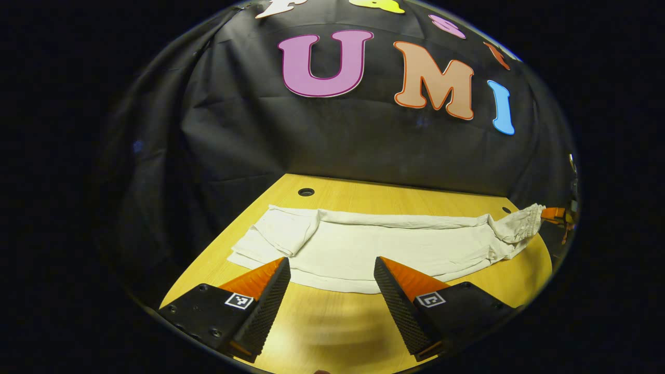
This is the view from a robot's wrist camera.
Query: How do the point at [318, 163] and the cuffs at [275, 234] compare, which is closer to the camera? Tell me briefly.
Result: The cuffs at [275, 234].
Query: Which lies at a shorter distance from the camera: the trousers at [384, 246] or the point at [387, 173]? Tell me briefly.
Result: The trousers at [384, 246] is in front.
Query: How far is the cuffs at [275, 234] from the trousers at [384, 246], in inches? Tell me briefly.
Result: About 9.5 inches, straight-line.
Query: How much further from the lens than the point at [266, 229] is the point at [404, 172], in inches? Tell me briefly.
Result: by 8.2 inches
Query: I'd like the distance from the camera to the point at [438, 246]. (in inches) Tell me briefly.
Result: The camera is 12.3 inches from the point at [438, 246].
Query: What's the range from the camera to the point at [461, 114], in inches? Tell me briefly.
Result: The camera is 15.2 inches from the point at [461, 114].
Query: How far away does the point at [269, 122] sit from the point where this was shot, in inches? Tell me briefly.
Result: Looks like 20.8 inches.
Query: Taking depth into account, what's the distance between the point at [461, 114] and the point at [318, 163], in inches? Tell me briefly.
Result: Close to 22.8 inches.
